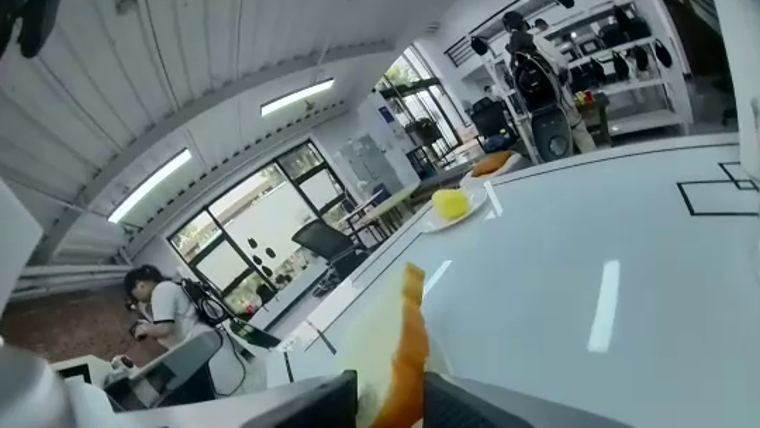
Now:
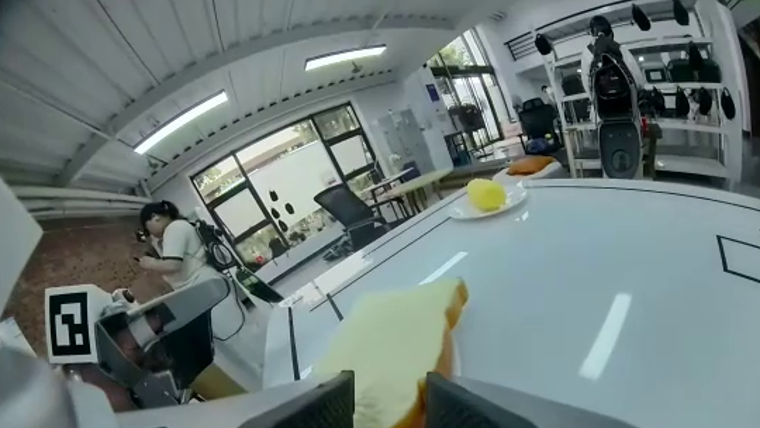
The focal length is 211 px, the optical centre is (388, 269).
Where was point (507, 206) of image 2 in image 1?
[472, 209]
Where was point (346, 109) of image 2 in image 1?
[308, 146]
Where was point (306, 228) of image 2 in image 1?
[290, 269]
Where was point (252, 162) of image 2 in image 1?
[226, 214]
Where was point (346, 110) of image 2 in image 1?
[308, 147]
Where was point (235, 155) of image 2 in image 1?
[208, 209]
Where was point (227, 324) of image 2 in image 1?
[228, 378]
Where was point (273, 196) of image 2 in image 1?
[252, 243]
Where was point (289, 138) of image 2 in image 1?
[257, 184]
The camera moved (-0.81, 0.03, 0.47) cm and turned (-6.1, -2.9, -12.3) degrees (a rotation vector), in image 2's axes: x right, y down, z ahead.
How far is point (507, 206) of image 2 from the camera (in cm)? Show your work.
Match in image 1: (472, 209)
Lens distortion: too large to triangulate
Estimated depth ≈ 32.2 cm
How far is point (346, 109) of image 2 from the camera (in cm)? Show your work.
Match in image 1: (308, 146)
Lens distortion: too large to triangulate
Estimated depth ≈ 381.5 cm
